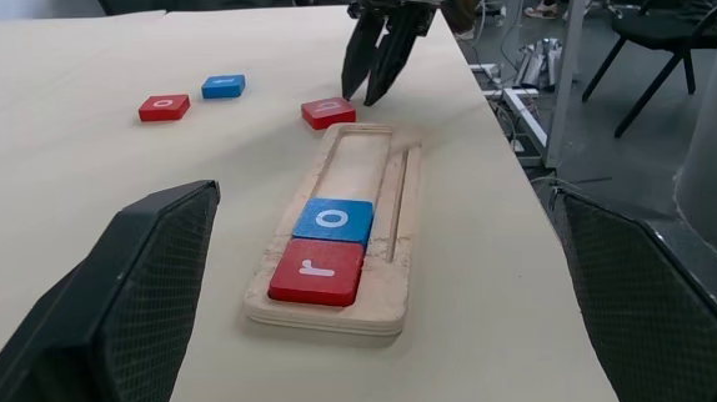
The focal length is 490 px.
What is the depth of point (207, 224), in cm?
9.8
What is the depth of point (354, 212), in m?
0.22
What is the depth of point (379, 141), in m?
0.30
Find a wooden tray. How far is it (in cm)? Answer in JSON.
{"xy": [370, 162], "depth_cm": 27.5}
